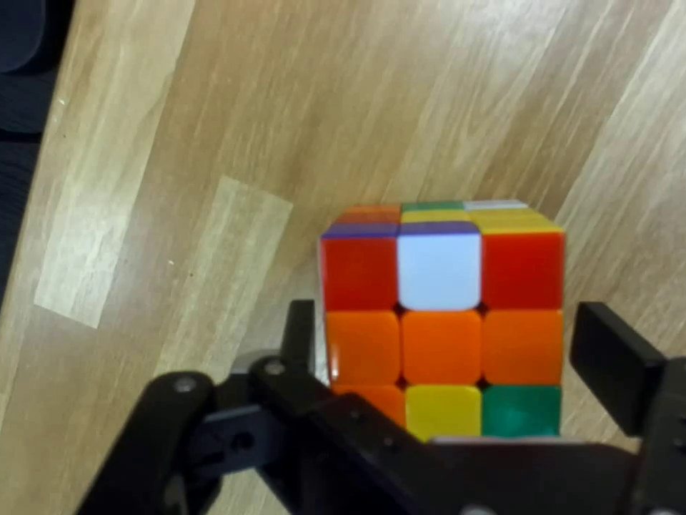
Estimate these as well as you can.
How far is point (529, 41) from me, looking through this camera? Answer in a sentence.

From the look of it, point (529, 41) is 16.1 centimetres from the camera.

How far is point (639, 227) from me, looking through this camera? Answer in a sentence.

From the look of it, point (639, 227) is 17.0 centimetres from the camera.

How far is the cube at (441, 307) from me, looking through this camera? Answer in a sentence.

From the look of it, the cube at (441, 307) is 12.4 centimetres from the camera.

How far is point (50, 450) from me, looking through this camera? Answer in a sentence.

From the look of it, point (50, 450) is 22.2 centimetres from the camera.

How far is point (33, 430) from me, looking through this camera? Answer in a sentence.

From the look of it, point (33, 430) is 22.1 centimetres from the camera.

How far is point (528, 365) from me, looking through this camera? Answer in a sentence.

From the look of it, point (528, 365) is 12.6 centimetres from the camera.

